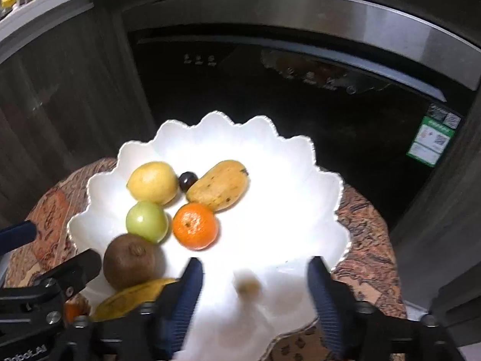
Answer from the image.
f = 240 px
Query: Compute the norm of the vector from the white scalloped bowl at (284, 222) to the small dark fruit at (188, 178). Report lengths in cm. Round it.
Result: roughly 12 cm
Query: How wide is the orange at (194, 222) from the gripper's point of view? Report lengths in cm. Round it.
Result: roughly 5 cm
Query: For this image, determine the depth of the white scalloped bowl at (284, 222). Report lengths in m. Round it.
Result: roughly 0.25 m
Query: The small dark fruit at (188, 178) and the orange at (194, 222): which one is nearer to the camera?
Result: the orange
